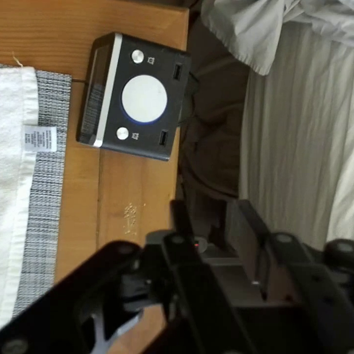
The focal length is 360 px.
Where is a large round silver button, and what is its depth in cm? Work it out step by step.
Pixel: (145, 98)
Opposite edges: (144, 75), (144, 122)
Apparent size = 122 − 75 = 47 px
True size ≈ 3.9 cm
Distance from the camera = focal length × true size ÷ apparent size = 360 × 3.9 ÷ 47 = 29.9 cm
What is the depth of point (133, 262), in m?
0.114
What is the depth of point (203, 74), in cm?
88.9
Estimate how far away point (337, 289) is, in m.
0.093
